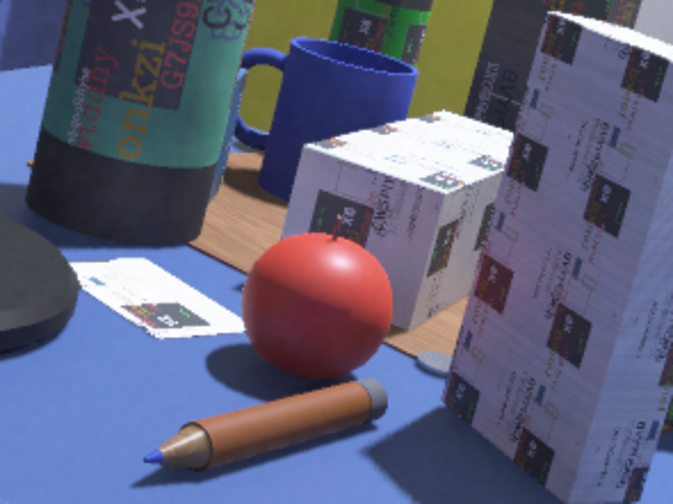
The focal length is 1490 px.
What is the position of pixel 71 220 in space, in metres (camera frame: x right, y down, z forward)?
(-0.125, -0.016, 0.727)

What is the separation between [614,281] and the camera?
0.54 meters

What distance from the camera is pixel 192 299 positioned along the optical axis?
0.68 metres

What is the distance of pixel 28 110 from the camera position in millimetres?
941

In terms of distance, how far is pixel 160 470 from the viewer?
1.674 feet

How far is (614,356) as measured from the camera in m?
0.54

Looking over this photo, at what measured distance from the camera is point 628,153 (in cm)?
53.2

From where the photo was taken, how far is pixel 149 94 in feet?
2.32

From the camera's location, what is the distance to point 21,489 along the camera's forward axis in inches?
18.79

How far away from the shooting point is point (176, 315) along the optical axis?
65.2 cm

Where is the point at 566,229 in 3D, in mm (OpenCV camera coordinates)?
(87, -8, 560)
